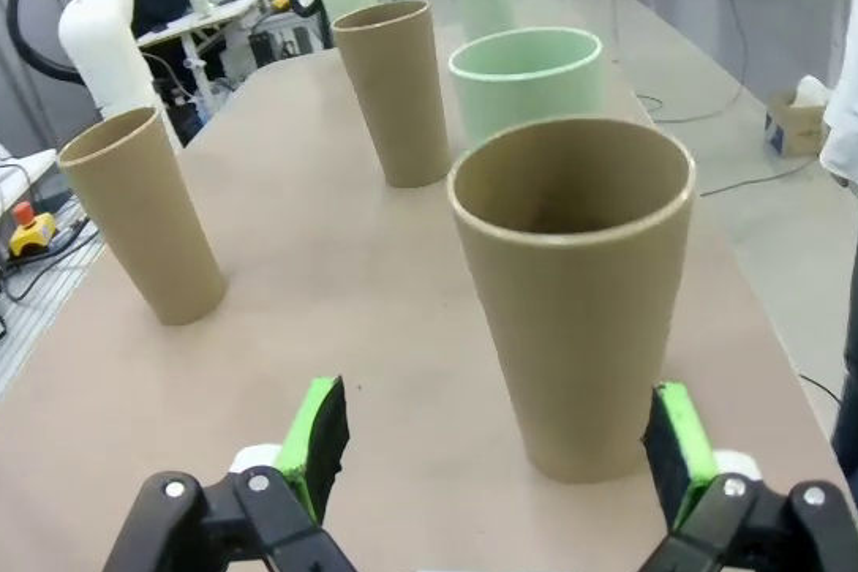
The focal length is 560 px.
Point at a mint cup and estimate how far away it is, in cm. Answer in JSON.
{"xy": [563, 84], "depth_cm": 27.6}
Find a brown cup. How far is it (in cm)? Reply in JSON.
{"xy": [387, 40], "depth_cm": 43.5}
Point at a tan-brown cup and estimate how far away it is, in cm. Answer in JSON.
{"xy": [120, 168], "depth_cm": 32.7}
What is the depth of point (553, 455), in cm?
24.3
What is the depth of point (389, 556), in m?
0.235
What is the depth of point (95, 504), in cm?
27.0
